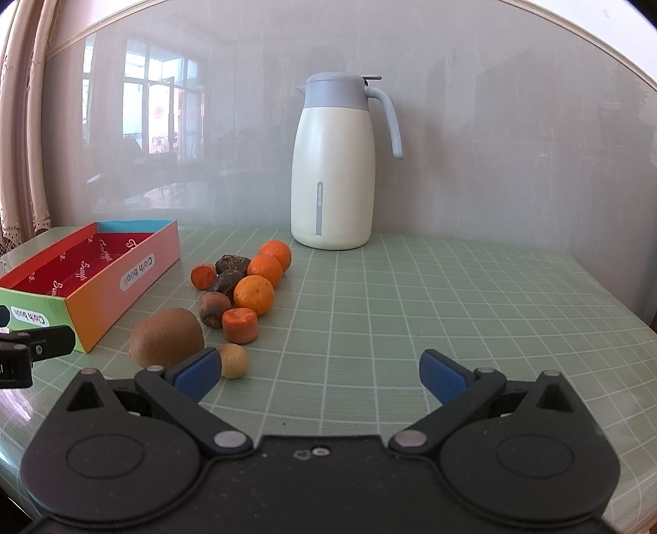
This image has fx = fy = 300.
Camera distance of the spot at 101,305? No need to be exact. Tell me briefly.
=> Maybe 24 centimetres.
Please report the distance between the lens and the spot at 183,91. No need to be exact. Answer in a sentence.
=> It's 48 centimetres away.
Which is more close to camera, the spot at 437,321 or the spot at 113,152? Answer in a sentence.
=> The spot at 437,321 is closer.
